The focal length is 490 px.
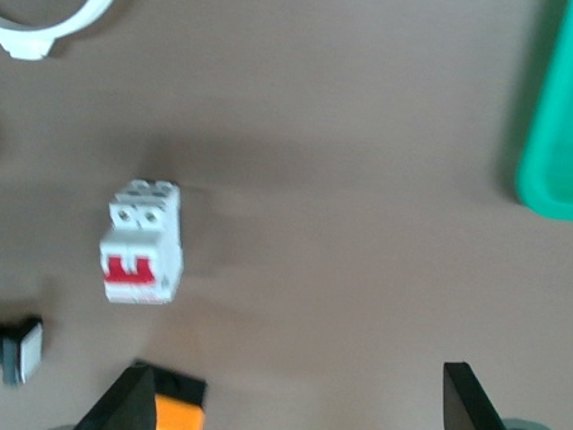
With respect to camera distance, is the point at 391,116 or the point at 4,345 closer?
the point at 391,116

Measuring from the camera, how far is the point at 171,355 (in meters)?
0.454

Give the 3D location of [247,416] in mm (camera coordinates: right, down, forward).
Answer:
(-36, 195, 489)

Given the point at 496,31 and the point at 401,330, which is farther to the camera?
the point at 401,330

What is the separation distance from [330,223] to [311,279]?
0.180 ft

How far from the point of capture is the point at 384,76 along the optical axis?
0.330m

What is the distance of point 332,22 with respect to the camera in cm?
31.5

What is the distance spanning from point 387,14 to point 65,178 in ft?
0.848

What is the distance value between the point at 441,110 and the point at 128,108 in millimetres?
220

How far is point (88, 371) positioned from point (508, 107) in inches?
16.59

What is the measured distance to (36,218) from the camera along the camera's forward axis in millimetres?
392

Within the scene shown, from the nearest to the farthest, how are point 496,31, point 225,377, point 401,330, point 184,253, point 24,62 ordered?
1. point 496,31
2. point 24,62
3. point 184,253
4. point 401,330
5. point 225,377

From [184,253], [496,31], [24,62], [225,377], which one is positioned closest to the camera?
[496,31]

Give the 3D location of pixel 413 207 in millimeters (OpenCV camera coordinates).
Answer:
(100, -6, 376)

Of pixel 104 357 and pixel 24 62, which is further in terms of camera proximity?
pixel 104 357

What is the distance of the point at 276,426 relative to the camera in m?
0.495

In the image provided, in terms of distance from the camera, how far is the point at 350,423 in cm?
49.0

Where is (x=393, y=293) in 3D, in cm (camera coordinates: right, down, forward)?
(9.2, 6.7, 41.5)

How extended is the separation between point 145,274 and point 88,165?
3.87 inches

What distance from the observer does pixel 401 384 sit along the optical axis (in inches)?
18.31

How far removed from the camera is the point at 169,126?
35.3cm

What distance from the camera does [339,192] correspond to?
0.373 metres

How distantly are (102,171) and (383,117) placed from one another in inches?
8.24
